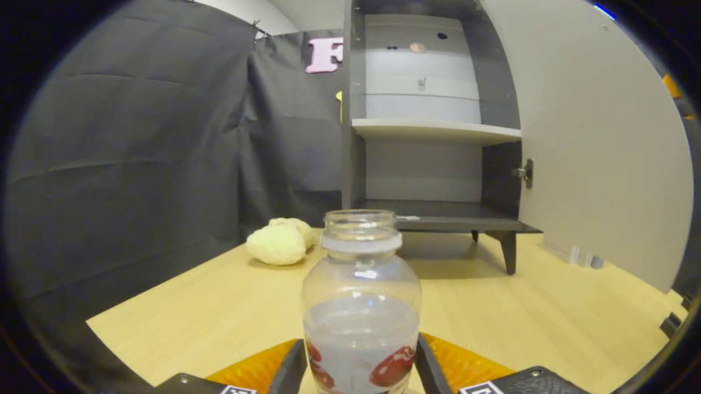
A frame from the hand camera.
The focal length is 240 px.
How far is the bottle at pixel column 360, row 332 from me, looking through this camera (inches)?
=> about 3.5 inches
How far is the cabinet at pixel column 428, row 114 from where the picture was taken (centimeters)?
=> about 69.2 centimeters
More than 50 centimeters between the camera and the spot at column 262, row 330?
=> no
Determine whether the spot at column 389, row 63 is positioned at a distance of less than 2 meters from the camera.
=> yes
